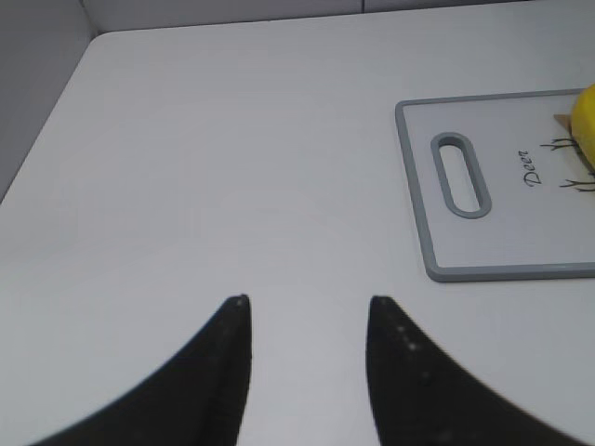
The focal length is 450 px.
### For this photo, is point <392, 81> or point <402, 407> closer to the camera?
Point <402, 407>.

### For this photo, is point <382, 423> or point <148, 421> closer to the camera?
Point <148, 421>.

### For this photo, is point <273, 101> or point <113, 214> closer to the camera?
Point <113, 214>.

